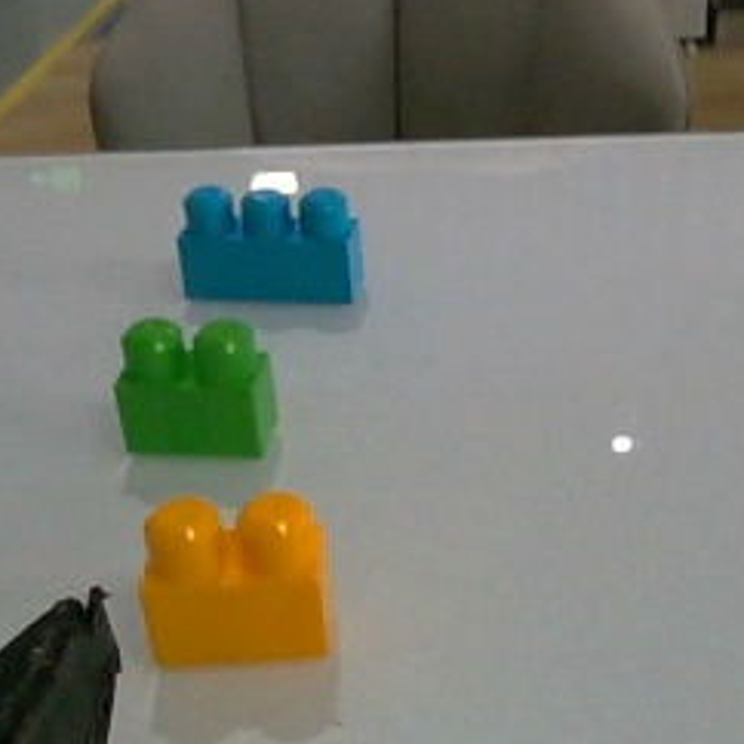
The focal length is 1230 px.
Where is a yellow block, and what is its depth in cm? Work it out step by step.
Position in the image: (235, 591)
Edges: (142, 586), (326, 575)
Span in pixels = sqrt((326 - 142)^2 + (586 - 575)^2) = 184 px
True span ≈ 6.4 cm
Depth = focal length * true span / span in pixels = 1230 * 6.4 / 184 = 42.8 cm
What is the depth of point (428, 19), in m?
1.049
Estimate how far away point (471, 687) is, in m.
0.435
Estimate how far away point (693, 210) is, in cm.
77.5
